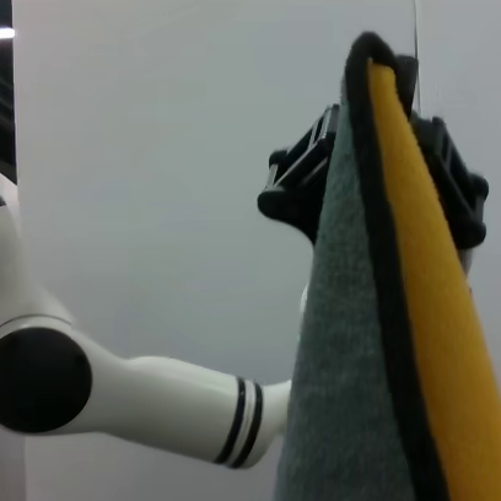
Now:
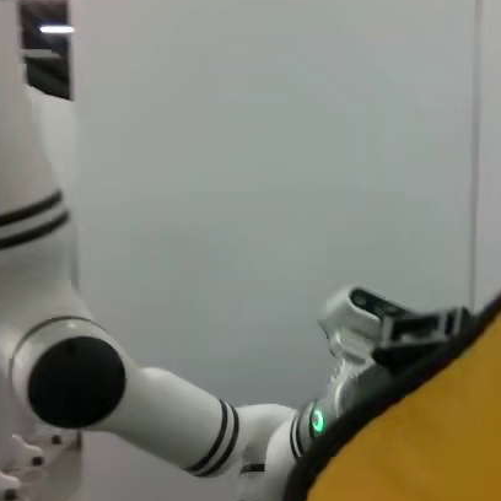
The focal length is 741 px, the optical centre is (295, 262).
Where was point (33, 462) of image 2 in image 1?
out of view
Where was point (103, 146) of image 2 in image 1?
[45, 197]
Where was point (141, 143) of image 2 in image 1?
[83, 191]
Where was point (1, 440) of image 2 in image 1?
out of view
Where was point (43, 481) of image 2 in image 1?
out of view
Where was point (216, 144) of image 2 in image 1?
[159, 188]
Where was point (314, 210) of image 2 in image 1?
[263, 250]
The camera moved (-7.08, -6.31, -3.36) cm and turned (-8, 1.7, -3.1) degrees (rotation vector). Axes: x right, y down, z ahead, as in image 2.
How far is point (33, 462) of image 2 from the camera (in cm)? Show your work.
Match in image 1: out of view, so can't triangulate
Estimated depth ~ 364.0 cm
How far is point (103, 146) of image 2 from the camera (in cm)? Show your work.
Match in image 1: (45, 197)
Lens distortion: small
Corrected for the turn = (45, 197) rotated by (8, -1.7, 3.1) degrees = (21, 75)
Disparity in x = 21 - 103 = -82 px
Pixels from centre = 21 - 295 = -274 px
Depth = (focal length * move right - pixels from centre * move ahead) / disparity = (741 * (-7.08) - (-274) * (-3.36)) / (-82) = (-5246.28 - 920.64) / (-82) = -6166.92 / (-82) = 75.2 cm
